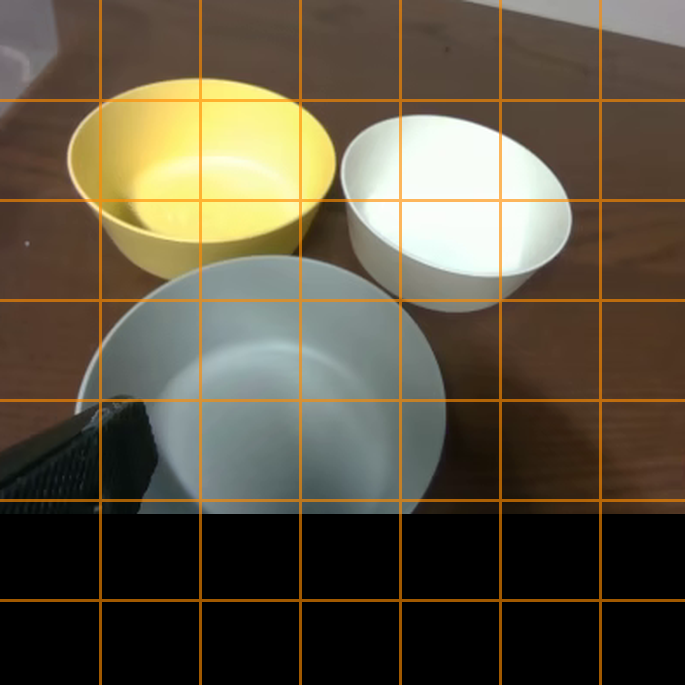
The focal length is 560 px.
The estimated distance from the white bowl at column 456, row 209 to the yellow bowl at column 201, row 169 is 14.8 centimetres.
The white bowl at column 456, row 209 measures 11.6 centimetres across.
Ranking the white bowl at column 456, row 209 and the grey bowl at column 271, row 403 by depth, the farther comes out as the white bowl.
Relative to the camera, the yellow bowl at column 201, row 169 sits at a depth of 31.6 centimetres.
